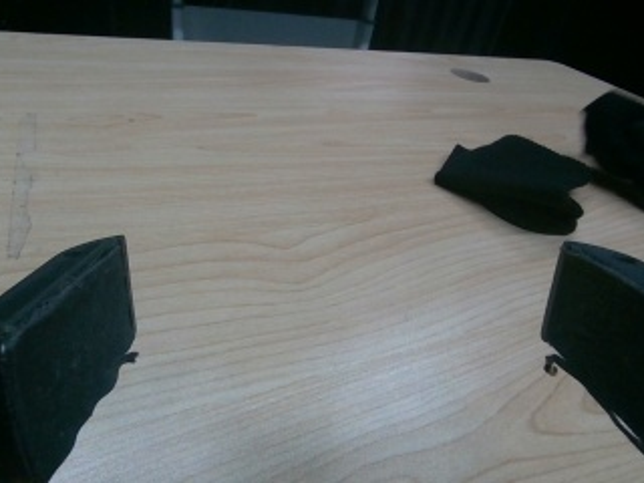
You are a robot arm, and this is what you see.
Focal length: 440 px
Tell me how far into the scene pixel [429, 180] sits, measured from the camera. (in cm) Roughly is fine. 31 centimeters or so.
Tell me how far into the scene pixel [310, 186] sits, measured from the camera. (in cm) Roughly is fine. 27 centimeters or so.
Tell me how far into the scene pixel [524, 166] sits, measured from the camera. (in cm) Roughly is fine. 29 centimeters or so.
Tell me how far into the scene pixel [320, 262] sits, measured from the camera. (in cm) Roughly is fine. 22 centimeters or so.
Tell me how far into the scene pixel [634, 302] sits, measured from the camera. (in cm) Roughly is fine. 7 centimeters or so.
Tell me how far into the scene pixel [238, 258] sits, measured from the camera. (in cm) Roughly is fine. 21 centimeters or so.
